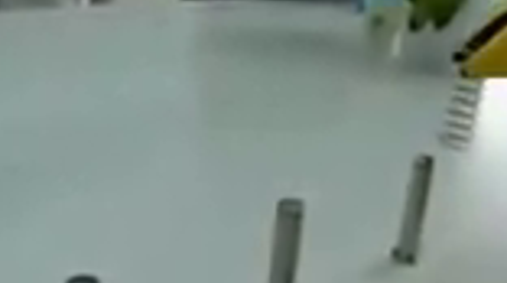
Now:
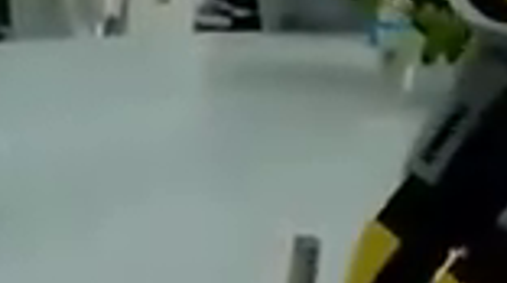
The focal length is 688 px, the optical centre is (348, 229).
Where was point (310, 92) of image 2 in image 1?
[296, 59]
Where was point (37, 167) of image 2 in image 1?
[20, 135]
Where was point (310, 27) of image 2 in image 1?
out of view
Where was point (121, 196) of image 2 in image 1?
[105, 163]
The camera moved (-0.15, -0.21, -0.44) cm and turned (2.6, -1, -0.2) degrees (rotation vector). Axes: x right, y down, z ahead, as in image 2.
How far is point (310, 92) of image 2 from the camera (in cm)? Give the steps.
Match in image 1: (296, 59)
Lens distortion: small
With the camera's turn undone = (296, 59) rotated by (-2.6, 1, 0.2) degrees = (309, 92)
Parallax in x = 309 − 310 = -1 px, too small to triangulate
Depth ≈ 90.5 cm
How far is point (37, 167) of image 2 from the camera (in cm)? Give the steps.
Match in image 1: (20, 135)
Lens distortion: too large to triangulate
Depth ≈ 49.6 cm
